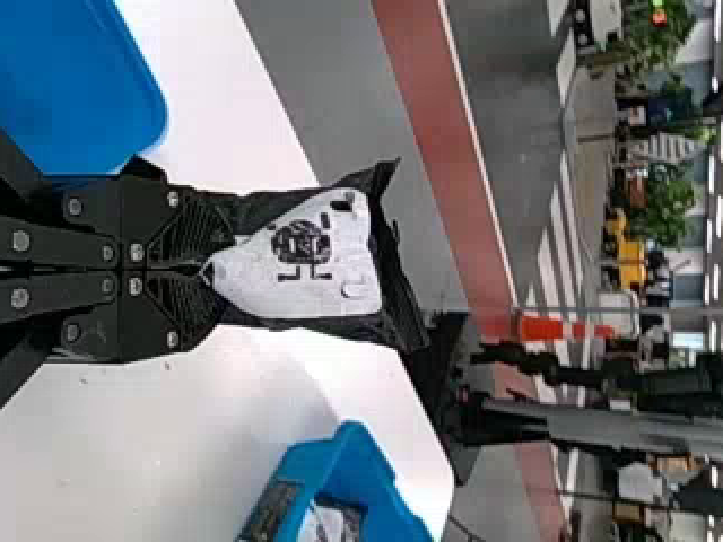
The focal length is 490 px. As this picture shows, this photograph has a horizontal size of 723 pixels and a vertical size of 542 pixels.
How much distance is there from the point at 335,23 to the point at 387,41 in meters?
0.525

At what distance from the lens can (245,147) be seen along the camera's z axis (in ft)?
1.486

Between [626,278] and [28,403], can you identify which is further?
[626,278]

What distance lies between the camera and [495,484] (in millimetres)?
3512

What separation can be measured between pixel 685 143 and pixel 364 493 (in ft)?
38.932

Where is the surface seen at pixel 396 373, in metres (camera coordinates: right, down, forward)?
(0.049, 0.142, 0.674)

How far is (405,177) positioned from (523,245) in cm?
229.9

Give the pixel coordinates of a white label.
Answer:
[303, 256]

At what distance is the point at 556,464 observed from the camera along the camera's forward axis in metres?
5.223

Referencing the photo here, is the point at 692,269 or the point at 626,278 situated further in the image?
the point at 692,269

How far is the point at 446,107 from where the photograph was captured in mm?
2960

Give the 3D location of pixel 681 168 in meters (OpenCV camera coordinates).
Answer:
(6.801, -2.193, 9.979)

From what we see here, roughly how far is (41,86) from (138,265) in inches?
7.90

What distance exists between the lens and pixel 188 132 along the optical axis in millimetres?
400

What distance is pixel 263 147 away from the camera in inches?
18.67

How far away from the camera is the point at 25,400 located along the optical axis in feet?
0.973

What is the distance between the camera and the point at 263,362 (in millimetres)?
463

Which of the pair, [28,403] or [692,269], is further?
[692,269]
